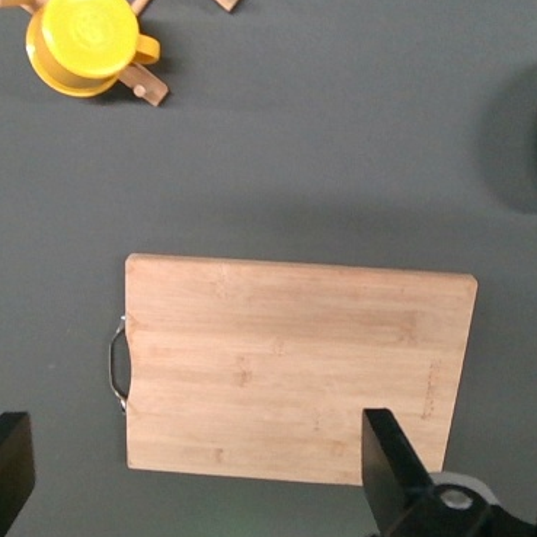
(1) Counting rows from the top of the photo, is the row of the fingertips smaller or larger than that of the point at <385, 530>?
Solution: The row number is smaller for the fingertips.
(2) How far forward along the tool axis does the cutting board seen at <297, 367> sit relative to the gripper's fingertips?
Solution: The cutting board seen at <297, 367>: 0.38 m.
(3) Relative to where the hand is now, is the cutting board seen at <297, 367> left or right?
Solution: Right, I think.
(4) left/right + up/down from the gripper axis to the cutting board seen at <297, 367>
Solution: Shift 0.07 m right and 0.10 m down.
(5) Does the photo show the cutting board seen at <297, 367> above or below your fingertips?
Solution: The cutting board seen at <297, 367> appears above the fingertips in the photo.
